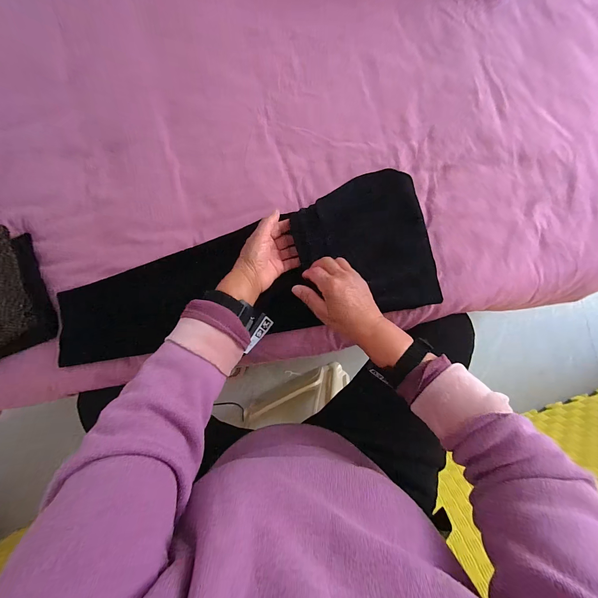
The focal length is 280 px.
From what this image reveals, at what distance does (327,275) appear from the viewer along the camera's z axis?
0.375 meters

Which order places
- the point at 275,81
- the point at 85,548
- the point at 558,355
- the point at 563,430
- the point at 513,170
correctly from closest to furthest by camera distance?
the point at 85,548, the point at 513,170, the point at 275,81, the point at 563,430, the point at 558,355

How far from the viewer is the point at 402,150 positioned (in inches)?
18.33

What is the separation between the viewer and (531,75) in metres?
0.451

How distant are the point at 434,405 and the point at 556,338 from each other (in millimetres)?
906

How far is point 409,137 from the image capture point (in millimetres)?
466

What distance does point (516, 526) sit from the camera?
0.709ft

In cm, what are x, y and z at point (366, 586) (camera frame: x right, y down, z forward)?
(4.4, 18.9, 18.3)

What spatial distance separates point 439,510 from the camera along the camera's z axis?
15.71 inches

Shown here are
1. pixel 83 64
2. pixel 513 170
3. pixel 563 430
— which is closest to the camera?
pixel 513 170

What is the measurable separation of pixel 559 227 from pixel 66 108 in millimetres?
946

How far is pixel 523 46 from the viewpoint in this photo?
45.3cm

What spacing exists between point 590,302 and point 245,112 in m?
1.143

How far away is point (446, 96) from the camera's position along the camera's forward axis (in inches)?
18.08

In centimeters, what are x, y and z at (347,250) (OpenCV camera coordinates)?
(7.7, -7.8, 44.1)

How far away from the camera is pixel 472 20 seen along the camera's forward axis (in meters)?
0.462

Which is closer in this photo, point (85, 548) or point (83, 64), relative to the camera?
point (85, 548)

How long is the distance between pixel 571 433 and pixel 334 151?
97.8 centimetres

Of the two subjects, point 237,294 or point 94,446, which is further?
point 237,294

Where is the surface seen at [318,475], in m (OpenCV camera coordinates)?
(0.019, 0.172, 0.271)

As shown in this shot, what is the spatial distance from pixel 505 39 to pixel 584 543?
2.191 ft

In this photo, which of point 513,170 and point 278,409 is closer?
point 513,170

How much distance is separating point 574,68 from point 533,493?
0.631m
